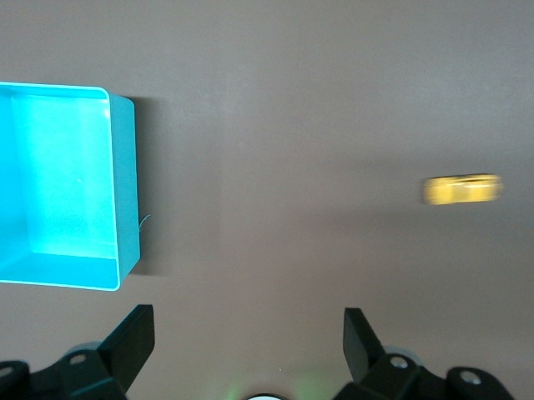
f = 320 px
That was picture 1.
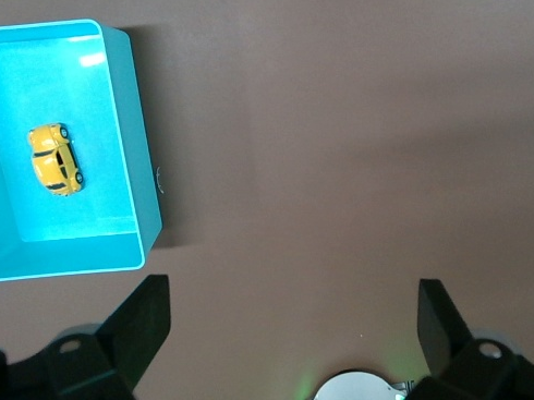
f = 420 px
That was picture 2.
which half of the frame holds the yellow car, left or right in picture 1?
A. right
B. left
A.
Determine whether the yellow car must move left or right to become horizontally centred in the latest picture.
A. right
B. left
A.
